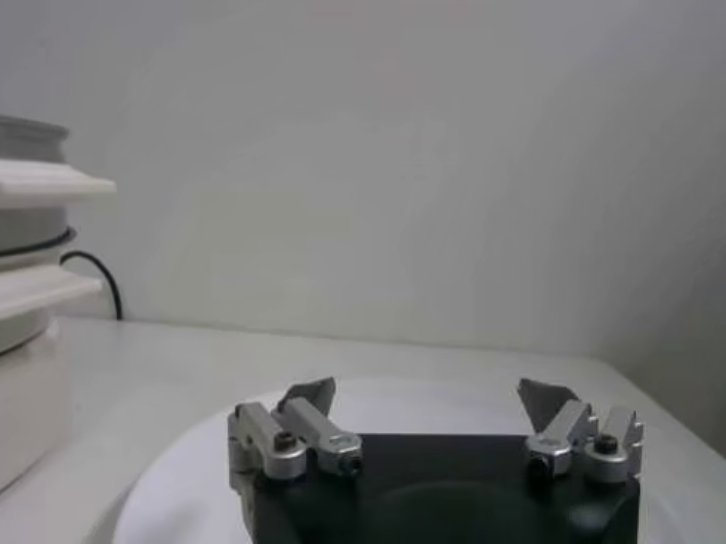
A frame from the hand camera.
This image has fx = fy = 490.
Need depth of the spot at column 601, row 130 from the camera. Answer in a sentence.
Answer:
It's roughly 56.5 centimeters from the lens.
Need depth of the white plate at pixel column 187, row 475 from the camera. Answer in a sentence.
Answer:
It's roughly 30.4 centimeters from the lens.
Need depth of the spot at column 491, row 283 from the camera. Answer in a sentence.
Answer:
It's roughly 61.1 centimeters from the lens.
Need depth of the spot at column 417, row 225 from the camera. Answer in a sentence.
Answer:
It's roughly 60.1 centimeters from the lens.
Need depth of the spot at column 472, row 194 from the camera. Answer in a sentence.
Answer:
It's roughly 58.9 centimeters from the lens.
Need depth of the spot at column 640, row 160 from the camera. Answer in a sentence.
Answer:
It's roughly 56.9 centimeters from the lens.
